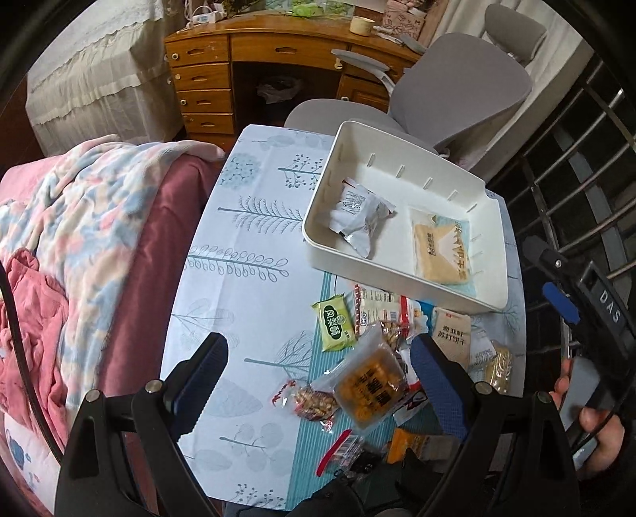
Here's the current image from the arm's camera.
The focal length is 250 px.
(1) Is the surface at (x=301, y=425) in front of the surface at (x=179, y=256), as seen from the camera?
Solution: Yes.
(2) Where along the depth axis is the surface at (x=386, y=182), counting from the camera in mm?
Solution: 436
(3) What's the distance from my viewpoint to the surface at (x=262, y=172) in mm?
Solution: 407
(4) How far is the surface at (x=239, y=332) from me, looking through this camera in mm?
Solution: 315
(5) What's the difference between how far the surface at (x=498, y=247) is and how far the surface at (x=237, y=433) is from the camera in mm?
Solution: 72
